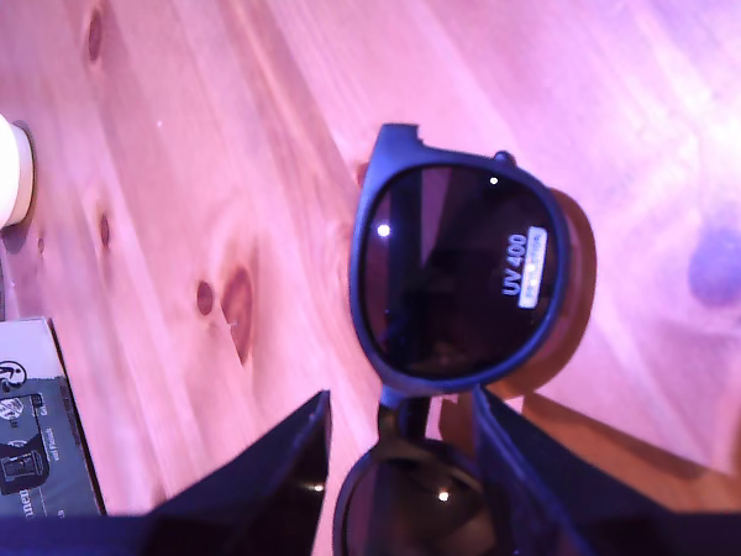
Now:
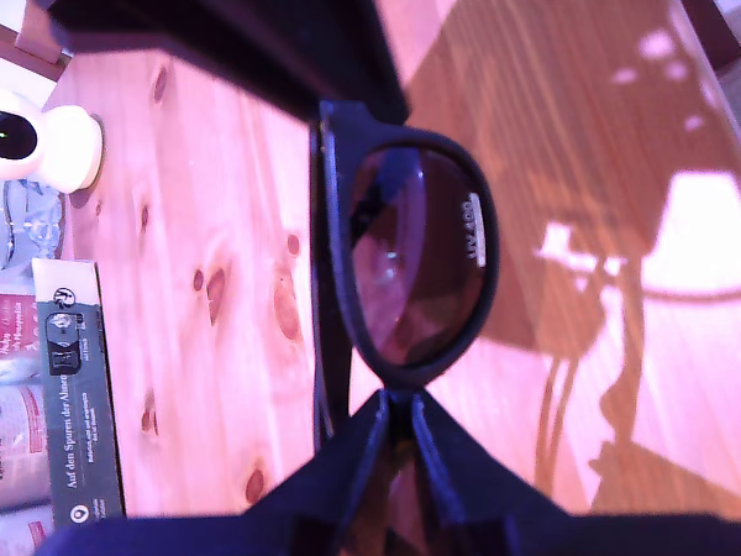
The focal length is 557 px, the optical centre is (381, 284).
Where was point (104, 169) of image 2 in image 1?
[39, 188]
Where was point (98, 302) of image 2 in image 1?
[61, 372]
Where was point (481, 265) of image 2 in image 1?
moved
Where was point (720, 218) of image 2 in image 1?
out of view
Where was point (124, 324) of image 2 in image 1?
[102, 395]
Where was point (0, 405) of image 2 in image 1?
out of view
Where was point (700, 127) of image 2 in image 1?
out of view
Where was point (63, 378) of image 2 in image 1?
[24, 495]
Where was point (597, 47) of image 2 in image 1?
out of view
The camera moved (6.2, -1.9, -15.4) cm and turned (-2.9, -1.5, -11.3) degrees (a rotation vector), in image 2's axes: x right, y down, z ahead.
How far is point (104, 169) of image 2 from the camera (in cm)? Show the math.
Match in image 1: (39, 188)
Lens distortion: small
Without the rotation = (39, 188) rotated by (2.9, 1.5, 11.3) degrees = (82, 97)
Shift in y = 97 - 169 = -72 px
Pixels from centre = 97 - 284 = -187 px
Depth = (focal length · move down - pixels from centre · move ahead) / shift = (557 · (-1.9) - (-187) · (-15.4)) / (-72) = (-1058.3 - 2879.8) / (-72) = -3938.1 / (-72) = 54.7 cm
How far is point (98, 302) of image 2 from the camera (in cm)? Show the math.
Match in image 1: (61, 372)
Lens distortion: small
Without the rotation = (61, 372) rotated by (2.9, 1.5, 11.3) degrees = (73, 281)
Shift in x = 73 - 98 = -25 px
Pixels from centre = 73 - 381 = -308 px
Depth = (focal length · move right - pixels from centre · move ahead) / shift = (557 · 6.2 - (-308) · (-15.4)) / (-25) = (3453.4 - 4743.2) / (-25) = -1289.8 / (-25) = 51.6 cm
